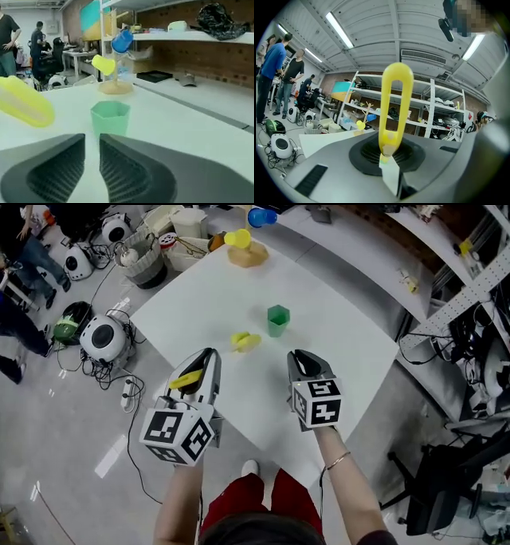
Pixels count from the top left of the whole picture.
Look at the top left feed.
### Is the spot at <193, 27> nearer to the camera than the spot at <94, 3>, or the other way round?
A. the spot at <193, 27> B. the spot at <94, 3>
A

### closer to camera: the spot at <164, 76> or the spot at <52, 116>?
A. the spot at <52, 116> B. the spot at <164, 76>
A

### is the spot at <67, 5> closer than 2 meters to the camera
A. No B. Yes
A

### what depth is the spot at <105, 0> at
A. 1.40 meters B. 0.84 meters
A

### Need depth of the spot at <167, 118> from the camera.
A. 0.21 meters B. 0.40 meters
B

